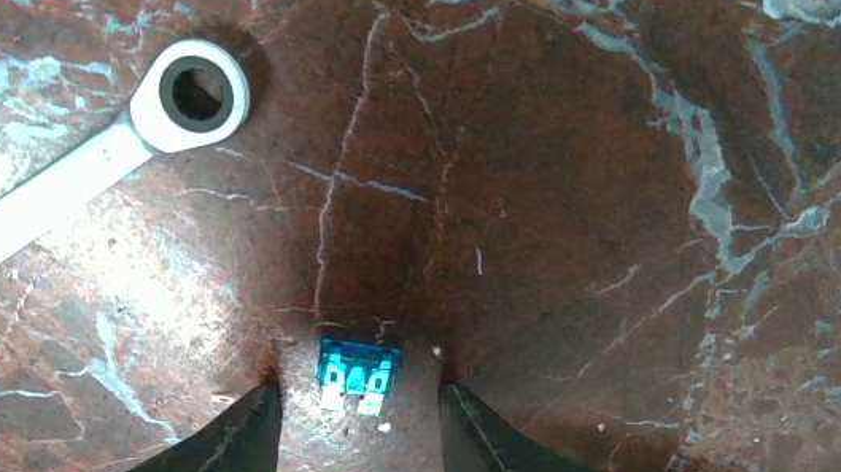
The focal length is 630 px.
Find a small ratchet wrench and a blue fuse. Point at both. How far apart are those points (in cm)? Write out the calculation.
Small ratchet wrench: pixel (174, 116), depth ≈ 11.4 cm
Blue fuse: pixel (361, 369), depth ≈ 14.2 cm
Gap across the image ≈ 5.9 cm
Depth gap = 14.2 - 11.4 = 2.8 cm
Total distance = sqrt(gap across the image^2 + depth gap^2) = sqrt(5.9^2 + 2.8^2) = 6.5 cm
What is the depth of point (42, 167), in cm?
12.5
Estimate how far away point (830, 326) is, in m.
0.145
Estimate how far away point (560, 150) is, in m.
0.126
